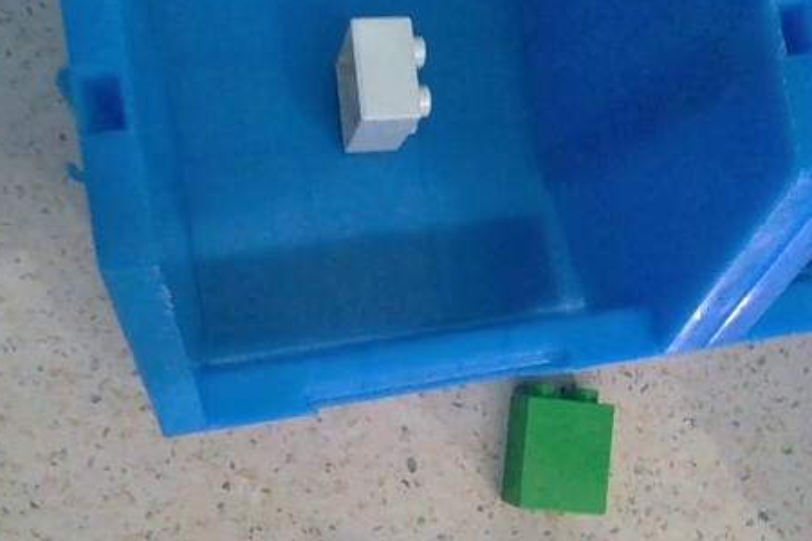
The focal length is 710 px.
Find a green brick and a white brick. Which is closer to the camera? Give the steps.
Green brick: pixel (556, 446), depth ≈ 23.7 cm
White brick: pixel (379, 85), depth ≈ 21.3 cm
Depths: 21.3 < 23.7
Answer: white brick
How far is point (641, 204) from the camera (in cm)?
19.7
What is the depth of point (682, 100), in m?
0.17
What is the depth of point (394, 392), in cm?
19.5
